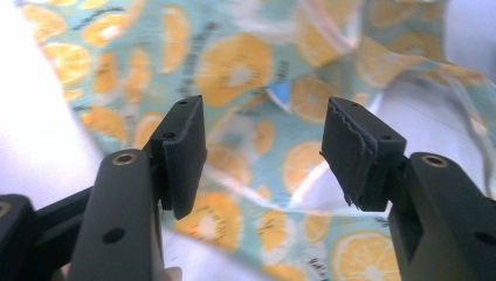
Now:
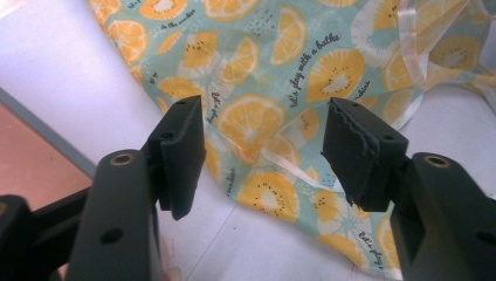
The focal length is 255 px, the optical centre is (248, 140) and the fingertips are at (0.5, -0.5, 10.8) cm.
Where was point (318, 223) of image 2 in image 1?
[262, 251]
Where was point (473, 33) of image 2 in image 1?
[428, 30]
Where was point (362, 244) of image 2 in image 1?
[311, 273]
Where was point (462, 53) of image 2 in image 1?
[423, 48]
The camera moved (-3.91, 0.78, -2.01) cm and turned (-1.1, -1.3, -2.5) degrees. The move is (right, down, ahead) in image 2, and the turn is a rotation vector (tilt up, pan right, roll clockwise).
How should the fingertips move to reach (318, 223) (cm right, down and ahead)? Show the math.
Match in image 1: (262, 251)
Lens distortion: small
Corrected for the turn = (262, 251) rotated by (1.1, 1.3, 2.5) degrees = (263, 246)
Parallax in x = 263 - 318 = -55 px
Pixels from centre = 263 - 248 = 15 px
Depth = (focal length * move right - pixels from centre * move ahead) / parallax = (255 * (-3.91) - 15 * (-2.01)) / (-55) = (-997.05 - (-30.15)) / (-55) = -966.9 / (-55) = 17.6 cm
Right of the camera = (x - centre x) * depth / focal length = (318 - 248) * 17.6 / 255 = 4.8 cm
Down from the camera = (y - centre y) * depth / focal length = (223 - 140) * 17.6 / 255 = 5.7 cm
From the fingertips = (right, down, depth) - fingertips = (4.8, 5.7, 17.6) - (0.5, -0.5, 10.8) = (4.3, 6.2, 6.8) cm
Would closing now pinch that exact spot? no
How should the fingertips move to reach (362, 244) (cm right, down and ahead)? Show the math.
Match in image 1: (311, 273)
Lens distortion: small
Corrected for the turn = (311, 273) rotated by (1.1, 1.3, 2.5) degrees = (311, 270)
Parallax in x = 311 - 362 = -51 px
Pixels from centre = 311 - 248 = 63 px
Depth = (focal length * move right - pixels from centre * move ahead) / parallax = (255 * (-3.91) - 63 * (-2.01)) / (-51) = (-997.05 - (-126.63)) / (-51) = -870.42 / (-51) = 17.1 cm
Right of the camera = (x - centre x) * depth / focal length = (362 - 248) * 17.1 / 255 = 7.6 cm
Down from the camera = (y - centre y) * depth / focal length = (244 - 140) * 17.1 / 255 = 7.0 cm
From the fingertips = (right, down, depth) - fingertips = (7.6, 7.0, 17.1) - (0.5, -0.5, 10.8) = (7.1, 7.5, 6.3) cm
Would closing now pinch that exact spot? no
